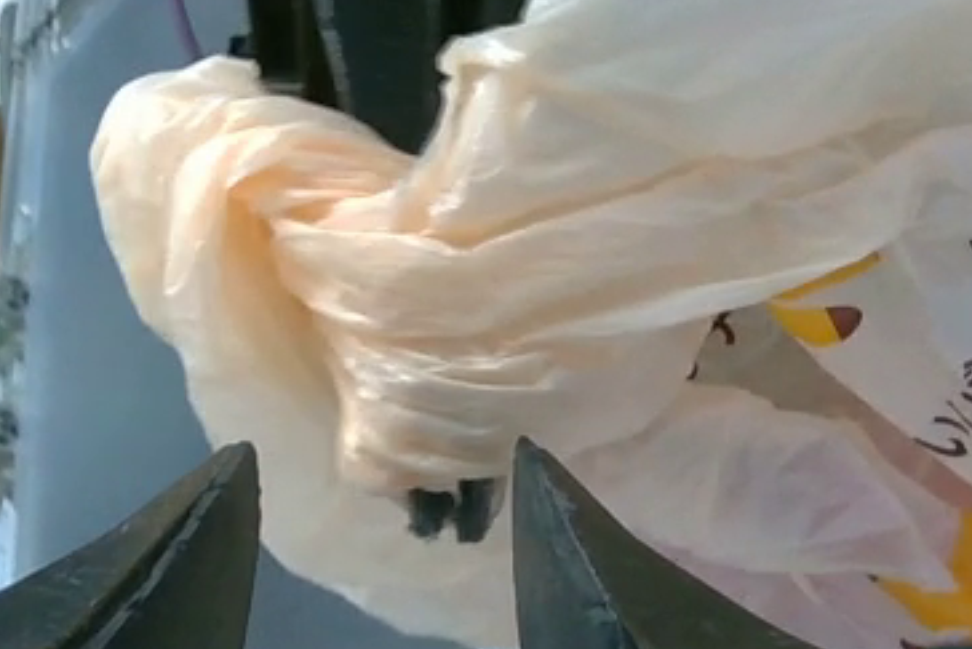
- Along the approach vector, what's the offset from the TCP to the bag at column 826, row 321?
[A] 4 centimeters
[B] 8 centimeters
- A
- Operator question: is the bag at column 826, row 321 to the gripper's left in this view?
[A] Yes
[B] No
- B
